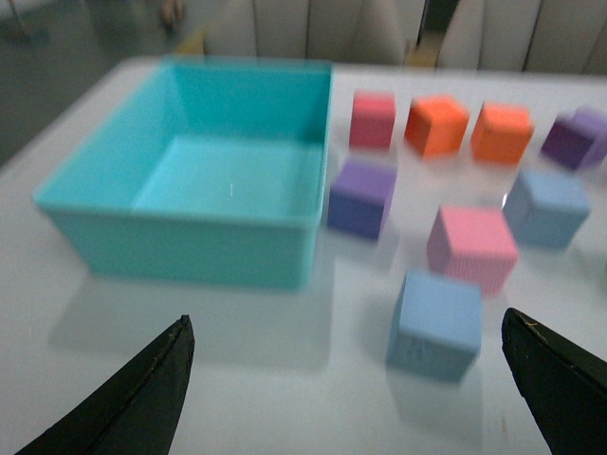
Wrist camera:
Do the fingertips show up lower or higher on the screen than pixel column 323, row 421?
Higher
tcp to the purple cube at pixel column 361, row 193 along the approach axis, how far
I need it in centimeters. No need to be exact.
27
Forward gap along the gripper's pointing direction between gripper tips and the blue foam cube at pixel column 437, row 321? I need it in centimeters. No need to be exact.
13
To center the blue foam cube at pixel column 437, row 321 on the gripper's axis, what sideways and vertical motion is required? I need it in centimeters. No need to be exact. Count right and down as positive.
[9, 12]
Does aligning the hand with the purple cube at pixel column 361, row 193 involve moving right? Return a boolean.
True
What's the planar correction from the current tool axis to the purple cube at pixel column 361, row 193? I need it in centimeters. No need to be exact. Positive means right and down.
[5, 9]
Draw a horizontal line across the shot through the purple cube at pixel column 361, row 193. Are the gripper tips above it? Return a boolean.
False
